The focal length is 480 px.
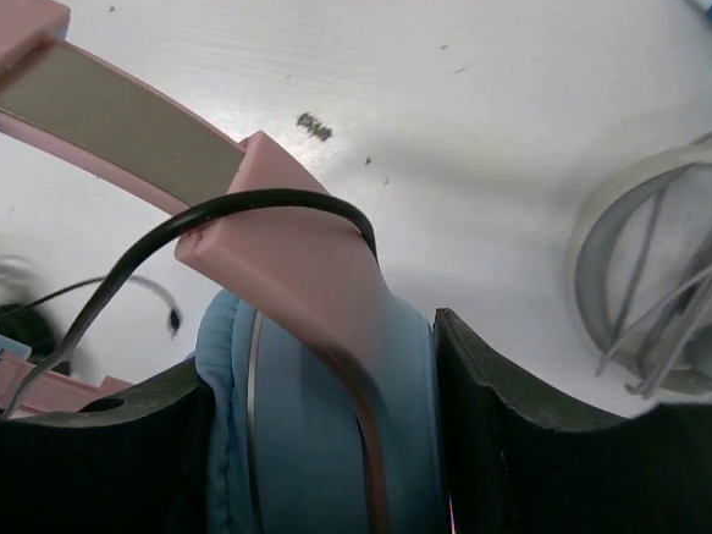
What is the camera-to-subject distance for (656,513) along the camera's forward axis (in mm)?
33

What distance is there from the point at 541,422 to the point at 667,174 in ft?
0.962

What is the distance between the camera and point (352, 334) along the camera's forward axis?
0.294 feet

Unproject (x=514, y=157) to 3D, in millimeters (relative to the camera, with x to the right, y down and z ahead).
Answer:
(118, -82, 348)

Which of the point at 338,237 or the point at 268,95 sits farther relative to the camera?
the point at 268,95

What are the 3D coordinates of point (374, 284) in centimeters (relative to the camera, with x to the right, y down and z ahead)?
(0.4, 0.3, 9.9)

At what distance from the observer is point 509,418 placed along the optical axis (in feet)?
0.217

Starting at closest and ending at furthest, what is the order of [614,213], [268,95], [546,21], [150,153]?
[150,153] → [614,213] → [546,21] → [268,95]

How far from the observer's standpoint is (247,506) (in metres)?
0.086

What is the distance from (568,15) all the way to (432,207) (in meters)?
0.165

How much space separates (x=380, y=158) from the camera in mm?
365

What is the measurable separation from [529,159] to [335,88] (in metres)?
0.155

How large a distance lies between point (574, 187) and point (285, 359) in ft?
1.034

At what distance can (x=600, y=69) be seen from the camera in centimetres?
32.8

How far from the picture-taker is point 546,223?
35.3 centimetres

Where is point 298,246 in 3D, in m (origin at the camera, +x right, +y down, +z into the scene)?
(-0.010, -0.004, 0.083)

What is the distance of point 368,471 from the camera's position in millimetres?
91

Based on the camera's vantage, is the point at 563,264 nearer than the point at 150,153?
No

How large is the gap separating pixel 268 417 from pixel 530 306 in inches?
12.41

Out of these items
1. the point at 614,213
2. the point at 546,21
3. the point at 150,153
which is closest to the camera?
the point at 150,153

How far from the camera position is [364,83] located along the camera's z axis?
1.171 feet

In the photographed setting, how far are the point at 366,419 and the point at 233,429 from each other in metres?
0.026
